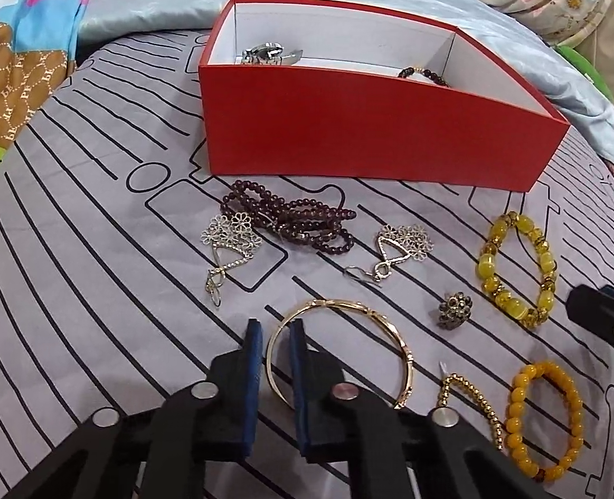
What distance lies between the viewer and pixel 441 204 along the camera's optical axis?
18.3 cm

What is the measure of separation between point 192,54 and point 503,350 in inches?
13.66

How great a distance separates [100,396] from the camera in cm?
10.1

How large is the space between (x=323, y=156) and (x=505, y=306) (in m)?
0.127

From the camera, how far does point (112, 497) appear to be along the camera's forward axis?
0.043m

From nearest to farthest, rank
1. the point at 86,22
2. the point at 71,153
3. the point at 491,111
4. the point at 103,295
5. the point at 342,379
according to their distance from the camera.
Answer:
the point at 342,379
the point at 103,295
the point at 491,111
the point at 71,153
the point at 86,22

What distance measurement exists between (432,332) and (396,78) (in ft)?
0.383

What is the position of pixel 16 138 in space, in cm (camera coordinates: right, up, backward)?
(-23.4, 9.1, -17.3)

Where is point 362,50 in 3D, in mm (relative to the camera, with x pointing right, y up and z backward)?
(60, 197, -277)

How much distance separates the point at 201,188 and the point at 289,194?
0.156 feet

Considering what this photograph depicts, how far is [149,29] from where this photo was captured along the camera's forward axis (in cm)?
29.2

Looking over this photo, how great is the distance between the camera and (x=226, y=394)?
0.078 meters

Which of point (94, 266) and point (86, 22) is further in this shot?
point (86, 22)

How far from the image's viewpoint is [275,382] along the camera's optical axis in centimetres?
11.8

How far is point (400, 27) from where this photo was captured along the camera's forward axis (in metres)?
0.257

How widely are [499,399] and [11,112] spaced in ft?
1.610

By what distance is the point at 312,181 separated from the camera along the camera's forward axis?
179mm

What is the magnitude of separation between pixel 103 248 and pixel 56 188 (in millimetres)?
65

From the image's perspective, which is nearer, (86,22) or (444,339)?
(444,339)

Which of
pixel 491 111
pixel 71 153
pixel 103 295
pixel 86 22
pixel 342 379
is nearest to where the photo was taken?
pixel 342 379

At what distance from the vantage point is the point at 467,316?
0.452 ft

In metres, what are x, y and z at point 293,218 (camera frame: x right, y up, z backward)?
(-0.006, 0.015, -0.152)

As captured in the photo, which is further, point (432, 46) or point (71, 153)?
point (432, 46)
